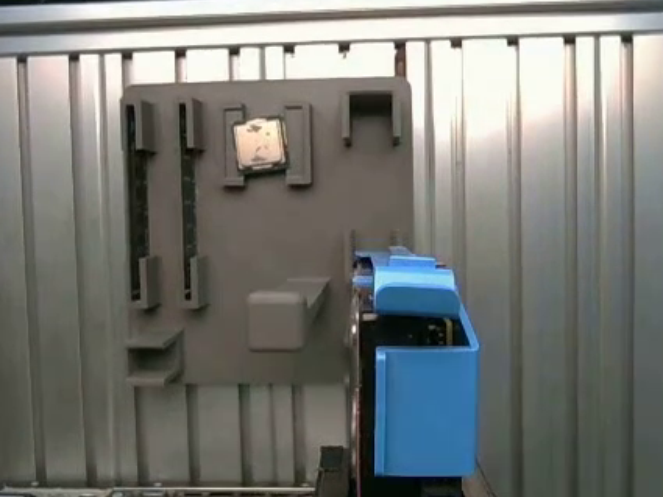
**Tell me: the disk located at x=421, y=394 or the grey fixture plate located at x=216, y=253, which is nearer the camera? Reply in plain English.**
The nearer one is the disk.

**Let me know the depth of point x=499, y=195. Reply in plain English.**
Estimated at 43.6 centimetres.

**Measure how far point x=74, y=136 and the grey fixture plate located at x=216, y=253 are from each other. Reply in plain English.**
The distance is about 14.0 centimetres.

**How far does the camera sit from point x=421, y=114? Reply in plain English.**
I'd estimate 43.8 centimetres.

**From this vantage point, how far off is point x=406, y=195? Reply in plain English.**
About 43.8 centimetres from the camera.

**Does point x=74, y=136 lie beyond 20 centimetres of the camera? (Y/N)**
Y.

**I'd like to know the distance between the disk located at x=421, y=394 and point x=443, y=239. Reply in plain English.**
It comes to 33.8 centimetres.

